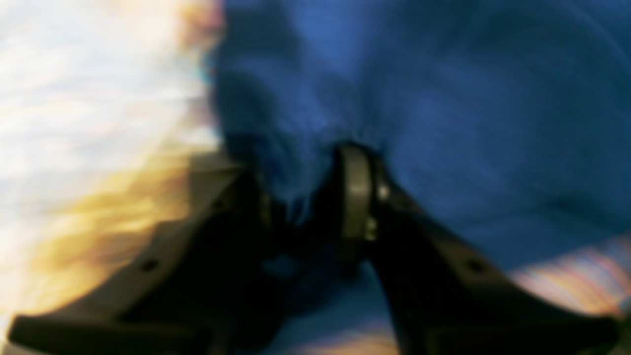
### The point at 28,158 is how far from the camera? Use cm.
8.1 cm

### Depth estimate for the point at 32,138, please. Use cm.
8.0 cm

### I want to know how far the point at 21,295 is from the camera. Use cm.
8.8 cm

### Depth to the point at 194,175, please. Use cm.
8.8 cm

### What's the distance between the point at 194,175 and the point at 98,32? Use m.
0.050 m

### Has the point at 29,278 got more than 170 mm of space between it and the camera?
no

